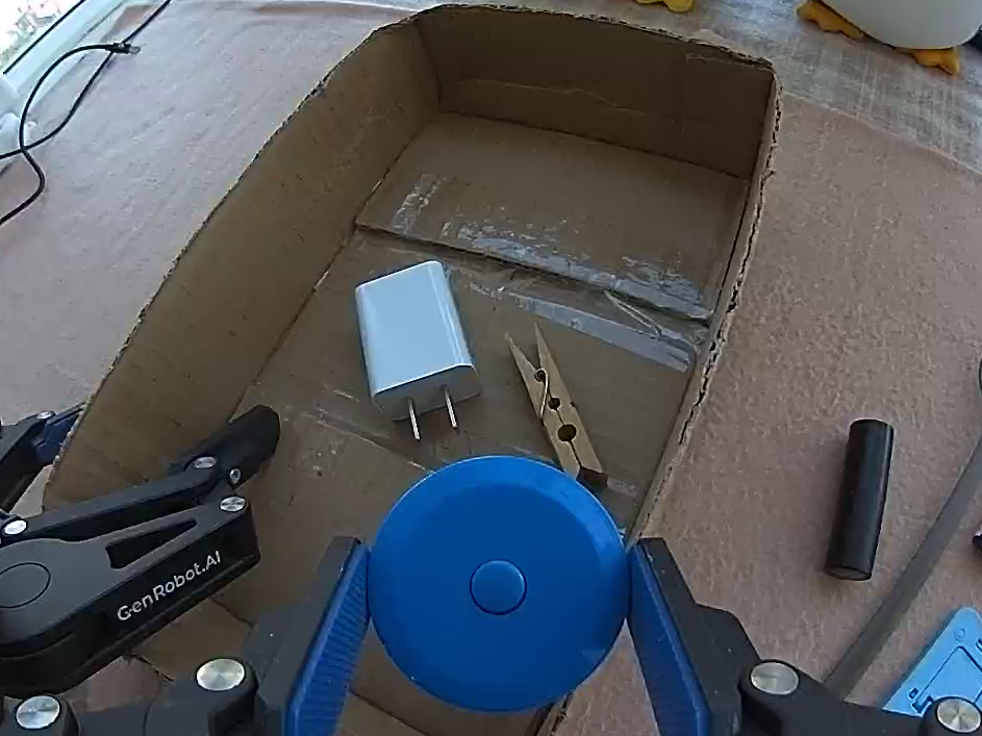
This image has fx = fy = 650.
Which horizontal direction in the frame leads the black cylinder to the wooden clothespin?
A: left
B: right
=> A
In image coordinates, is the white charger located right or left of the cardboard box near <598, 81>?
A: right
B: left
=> B
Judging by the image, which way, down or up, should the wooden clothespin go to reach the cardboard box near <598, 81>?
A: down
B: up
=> B
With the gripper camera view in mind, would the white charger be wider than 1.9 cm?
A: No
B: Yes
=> B
